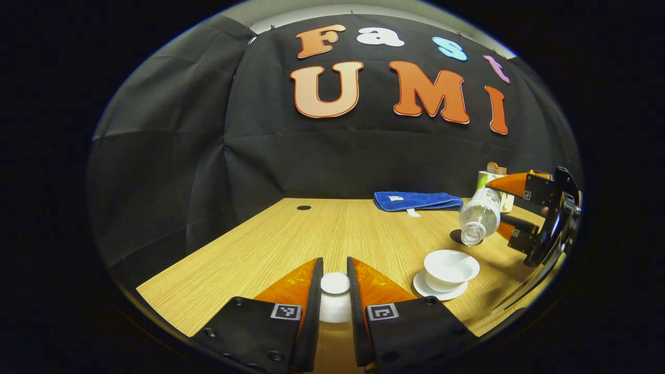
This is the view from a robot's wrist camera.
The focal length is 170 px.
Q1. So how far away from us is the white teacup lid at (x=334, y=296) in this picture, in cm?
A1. 9.3 cm

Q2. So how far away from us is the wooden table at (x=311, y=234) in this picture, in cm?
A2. 41.2 cm

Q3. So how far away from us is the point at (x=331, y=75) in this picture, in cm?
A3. 55.9 cm

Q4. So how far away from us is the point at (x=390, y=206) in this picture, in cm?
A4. 58.6 cm

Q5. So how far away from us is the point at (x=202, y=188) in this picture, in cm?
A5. 50.2 cm

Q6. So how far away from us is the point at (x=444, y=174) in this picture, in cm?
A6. 60.9 cm

